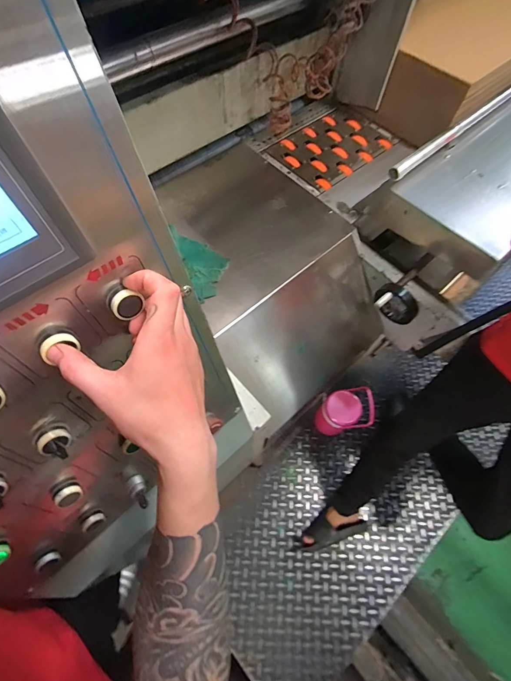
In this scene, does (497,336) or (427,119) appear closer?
(497,336)

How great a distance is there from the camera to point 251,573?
1097mm

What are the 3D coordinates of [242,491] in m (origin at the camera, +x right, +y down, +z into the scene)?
(-0.045, 0.537, 1.214)

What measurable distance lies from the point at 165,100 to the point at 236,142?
0.339m

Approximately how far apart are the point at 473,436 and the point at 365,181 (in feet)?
3.373

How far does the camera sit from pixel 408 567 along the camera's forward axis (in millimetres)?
1135

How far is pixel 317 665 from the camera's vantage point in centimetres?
102.3

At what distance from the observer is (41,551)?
44.3cm

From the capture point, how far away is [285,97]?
38.12 inches

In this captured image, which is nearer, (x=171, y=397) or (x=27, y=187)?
(x=27, y=187)

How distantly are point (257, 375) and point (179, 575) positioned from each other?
60.6cm

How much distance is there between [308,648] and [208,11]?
67.95 inches

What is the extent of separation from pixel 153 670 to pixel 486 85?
1.455 metres

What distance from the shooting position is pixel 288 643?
104.3 cm

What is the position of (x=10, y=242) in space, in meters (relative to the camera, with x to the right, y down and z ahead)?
(-0.163, -0.066, 0.225)

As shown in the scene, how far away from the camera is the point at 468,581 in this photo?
4.859 feet

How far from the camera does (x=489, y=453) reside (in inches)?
49.88

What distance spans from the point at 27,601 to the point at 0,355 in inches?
17.42

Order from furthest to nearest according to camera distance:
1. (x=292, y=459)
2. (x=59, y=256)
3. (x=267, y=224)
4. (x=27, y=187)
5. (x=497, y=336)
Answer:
(x=292, y=459), (x=267, y=224), (x=497, y=336), (x=59, y=256), (x=27, y=187)

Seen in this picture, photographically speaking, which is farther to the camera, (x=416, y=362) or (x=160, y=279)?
(x=416, y=362)

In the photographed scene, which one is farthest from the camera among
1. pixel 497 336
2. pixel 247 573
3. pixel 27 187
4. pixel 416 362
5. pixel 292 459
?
pixel 416 362

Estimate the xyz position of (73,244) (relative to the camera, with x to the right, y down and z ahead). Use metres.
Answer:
(-0.133, -0.071, 0.247)

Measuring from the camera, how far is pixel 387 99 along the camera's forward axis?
106.6cm
